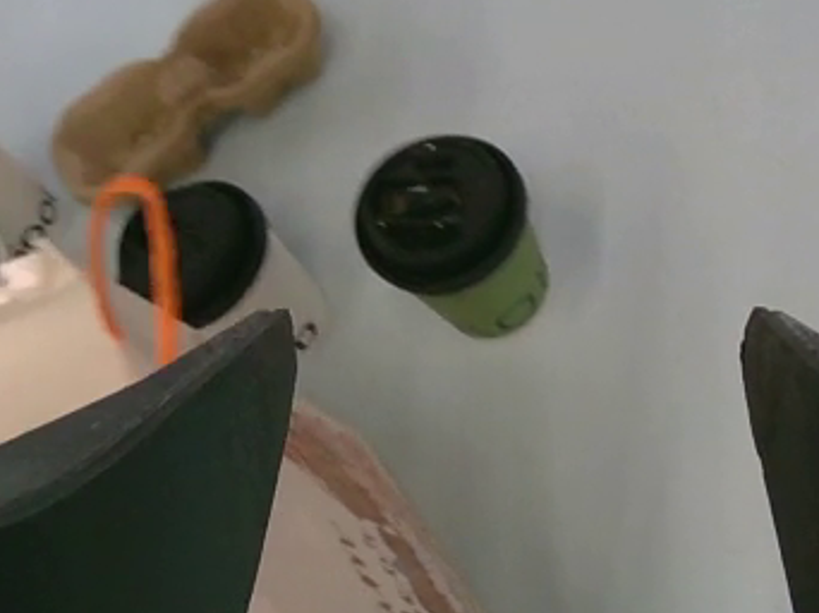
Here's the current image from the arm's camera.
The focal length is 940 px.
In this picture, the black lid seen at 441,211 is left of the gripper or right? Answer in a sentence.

Horizontally, the black lid seen at 441,211 is offset from the gripper to the left.

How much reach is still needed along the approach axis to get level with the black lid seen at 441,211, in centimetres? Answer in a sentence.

Counting only the direction the gripper points, the black lid seen at 441,211 is ahead of the jaw tips by 20.6 centimetres.

